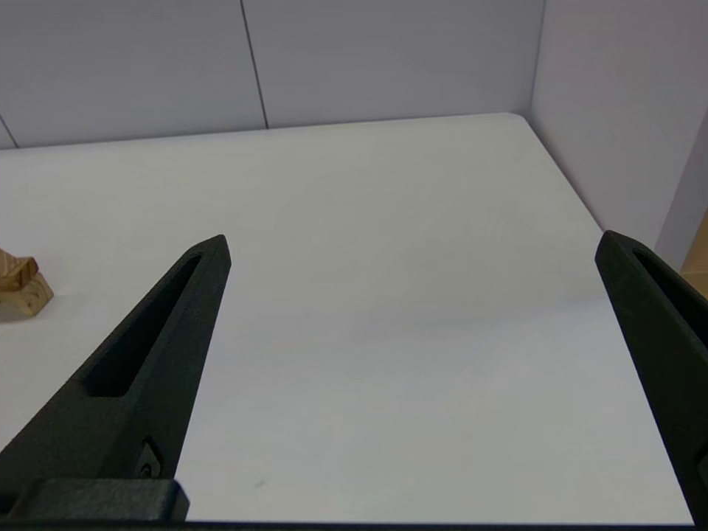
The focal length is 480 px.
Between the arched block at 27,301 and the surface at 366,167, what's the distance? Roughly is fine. I'd say 0.38 m.
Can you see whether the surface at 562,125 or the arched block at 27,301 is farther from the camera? The farther one is the surface at 562,125.
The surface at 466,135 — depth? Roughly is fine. The camera is 0.64 m from the surface at 466,135.
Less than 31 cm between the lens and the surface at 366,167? No.
